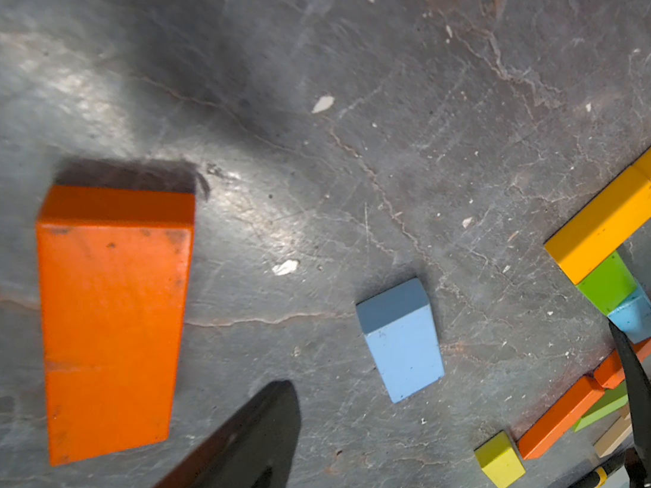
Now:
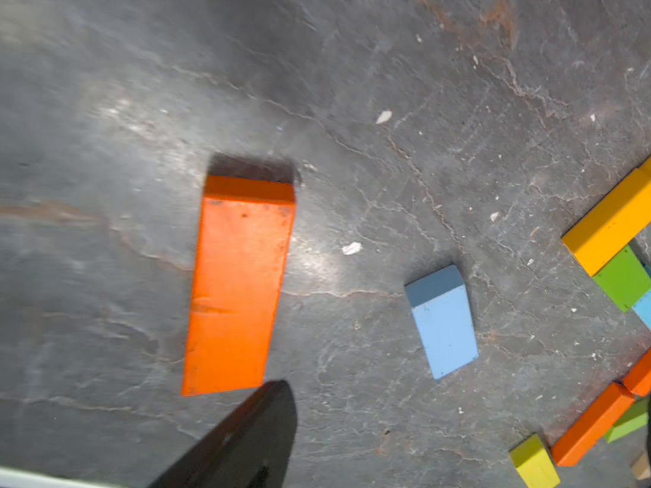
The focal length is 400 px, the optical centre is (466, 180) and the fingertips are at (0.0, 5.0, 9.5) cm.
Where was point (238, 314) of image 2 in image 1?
[120, 365]
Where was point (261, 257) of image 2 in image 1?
[146, 294]
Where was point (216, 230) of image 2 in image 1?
[68, 266]
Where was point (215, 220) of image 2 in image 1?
[64, 253]
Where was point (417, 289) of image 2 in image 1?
[371, 309]
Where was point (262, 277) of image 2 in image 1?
[151, 318]
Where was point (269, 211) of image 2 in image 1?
[150, 237]
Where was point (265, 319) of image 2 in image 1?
[164, 364]
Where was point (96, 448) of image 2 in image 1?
out of view
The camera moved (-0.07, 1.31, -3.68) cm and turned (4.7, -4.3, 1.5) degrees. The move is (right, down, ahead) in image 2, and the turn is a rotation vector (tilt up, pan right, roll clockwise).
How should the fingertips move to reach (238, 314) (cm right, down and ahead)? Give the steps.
Same point in image 1: (120, 365)
Lens distortion: small
Without the rotation = (120, 365) rotated by (-4.7, 4.3, -1.5) degrees = (162, 402)
Disparity in y = 402 - 314 = 88 px
Pixels from centre = 402 - 180 = 222 px
Depth = (focal length × move down - pixels from centre × move ahead) / disparity = (400 × 1.31 - 222 × (-3.68)) / 88 = (524 - (-816.96)) / 88 = 1340.96 / 88 = 15.2 cm
Right of the camera ≈ -8.7 cm
Down from the camera ≈ 4.8 cm
From the fingertips = (right, down, depth) - fingertips = (-8.7, 4.8, 15.2) - (0.0, 5.0, 9.5) = (-8.7, -0.2, 5.7) cm
Between the fingers? no
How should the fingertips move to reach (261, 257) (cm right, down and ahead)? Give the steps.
Same point in image 1: (146, 294)
Lens distortion: small
Without the rotation = (146, 294) rotated by (-4.7, 4.3, -1.5) degrees = (188, 331)
Disparity in y = 331 - 257 = 74 px
Pixels from centre = 331 - 180 = 151 px
Depth = (focal length × move down - pixels from centre × move ahead) / disparity = (400 × 1.31 - 151 × (-3.68)) / 74 = (524 - (-555.68)) / 74 = 1079.68 / 74 = 14.6 cm
Right of the camera = (x - centre x) × depth / focal length = (261 - 466) × 14.6 / 400 = -7.5 cm
Down from the camera = (y - centre y) × depth / focal length = (257 - 180) × 14.6 / 400 = 2.8 cm
From the fingertips = (right, down, depth) - fingertips = (-7.5, 2.8, 14.6) - (0.0, 5.0, 9.5) = (-7.5, -2.2, 5.1) cm
Between the fingers? no
